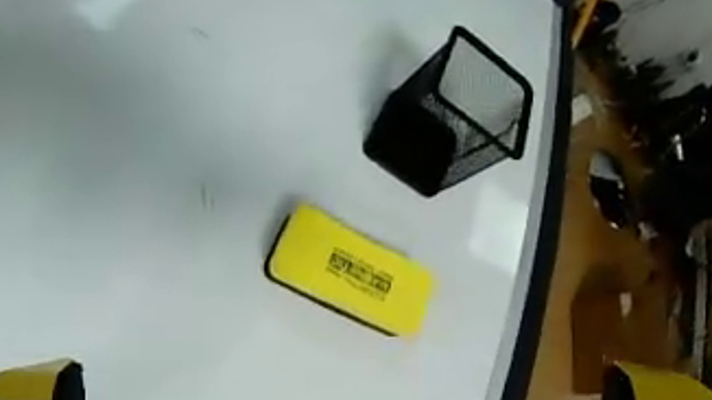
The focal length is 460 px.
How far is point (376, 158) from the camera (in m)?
0.352
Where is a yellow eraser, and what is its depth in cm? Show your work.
Location: (324, 261)
Opposite edges: (335, 309), (370, 238)
Span in pixels = sqrt((370 - 335)**2 + (309 - 238)**2) = 79 px
Physical span ~ 5.1 cm
Depth = focal length * physical span / span in pixels = 460 * 5.1 / 79 = 29.7 cm
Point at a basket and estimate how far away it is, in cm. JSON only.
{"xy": [455, 119], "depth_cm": 29.0}
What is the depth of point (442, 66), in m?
0.282
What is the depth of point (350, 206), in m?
0.332
